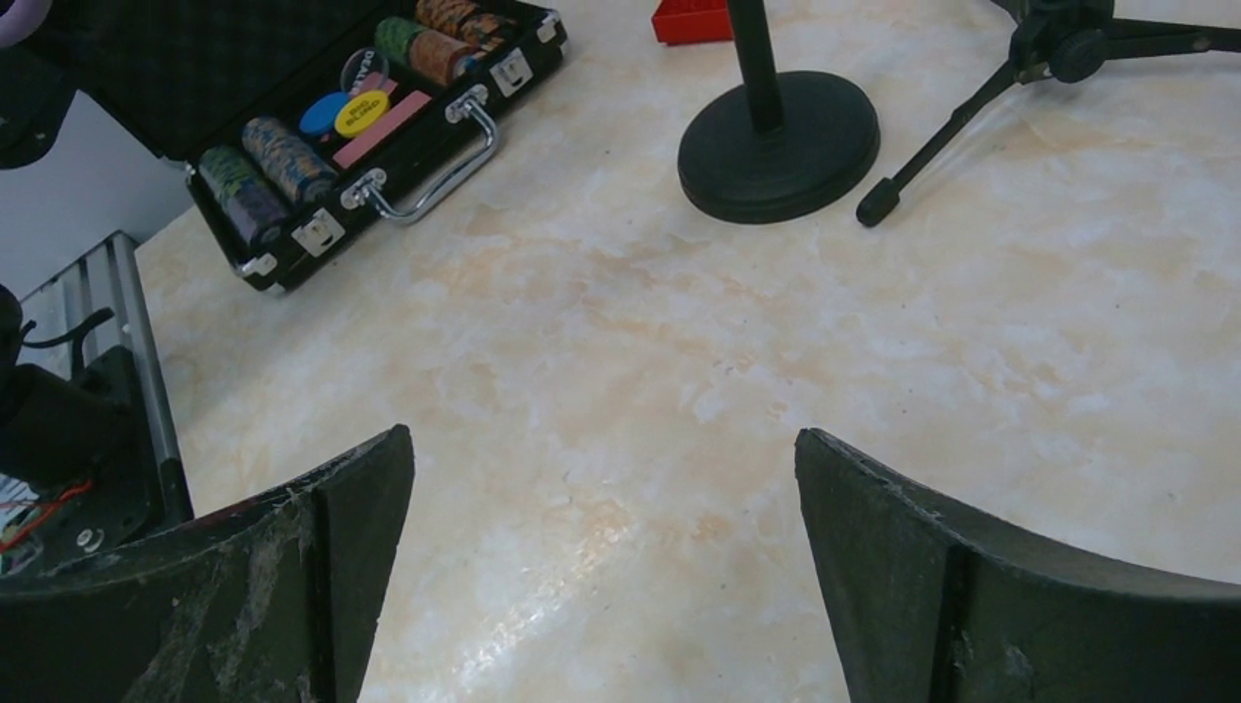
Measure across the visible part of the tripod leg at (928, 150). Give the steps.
Real size ≈ 10.3 cm
Opposite edges: (861, 221), (1012, 64)
Apparent size = √((1012 − 861)² + (221 − 64)²) = 218 px
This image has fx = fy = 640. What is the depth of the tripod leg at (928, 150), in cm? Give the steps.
Depth = focal length × real size ÷ apparent size = 640 × 10.3 ÷ 218 = 30.2 cm
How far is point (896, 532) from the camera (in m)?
0.096
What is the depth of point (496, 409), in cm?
32.5
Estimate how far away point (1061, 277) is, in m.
0.259
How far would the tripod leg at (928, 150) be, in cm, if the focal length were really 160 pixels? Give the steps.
Depth = focal length × real size ÷ apparent size = 160 × 10.3 ÷ 218 = 7.6 cm
